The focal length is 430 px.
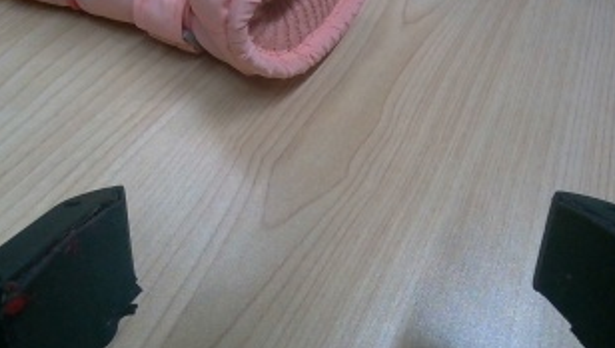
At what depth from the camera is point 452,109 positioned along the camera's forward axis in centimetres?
17.2

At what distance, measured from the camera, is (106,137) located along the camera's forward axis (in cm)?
14.4

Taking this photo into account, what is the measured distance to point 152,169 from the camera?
0.452ft

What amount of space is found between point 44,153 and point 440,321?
0.131m

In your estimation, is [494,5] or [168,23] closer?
[168,23]

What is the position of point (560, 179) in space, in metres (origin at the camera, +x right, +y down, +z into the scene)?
(0.088, 0.002, 0.154)

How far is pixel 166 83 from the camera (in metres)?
0.164

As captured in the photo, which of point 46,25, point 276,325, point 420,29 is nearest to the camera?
point 276,325

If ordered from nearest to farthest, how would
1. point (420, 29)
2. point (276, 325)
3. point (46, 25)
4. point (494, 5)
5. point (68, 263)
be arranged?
point (68, 263) < point (276, 325) < point (46, 25) < point (420, 29) < point (494, 5)

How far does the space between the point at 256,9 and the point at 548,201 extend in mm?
115

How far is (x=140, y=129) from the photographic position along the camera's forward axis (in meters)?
0.148

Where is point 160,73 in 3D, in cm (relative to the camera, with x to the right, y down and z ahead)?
(-5.7, -3.9, 16.7)

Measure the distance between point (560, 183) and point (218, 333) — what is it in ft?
0.410

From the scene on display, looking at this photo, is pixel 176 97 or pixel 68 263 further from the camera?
pixel 176 97

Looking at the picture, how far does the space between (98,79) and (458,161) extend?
135mm

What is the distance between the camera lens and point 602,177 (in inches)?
6.18

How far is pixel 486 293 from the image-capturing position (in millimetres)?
123

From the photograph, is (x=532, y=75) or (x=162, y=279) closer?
(x=162, y=279)

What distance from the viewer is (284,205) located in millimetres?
134

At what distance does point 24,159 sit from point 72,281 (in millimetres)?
87

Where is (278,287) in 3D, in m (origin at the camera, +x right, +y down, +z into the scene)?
(-0.008, 0.031, 0.117)

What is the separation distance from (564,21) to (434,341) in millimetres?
189

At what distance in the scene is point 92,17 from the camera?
0.186 metres
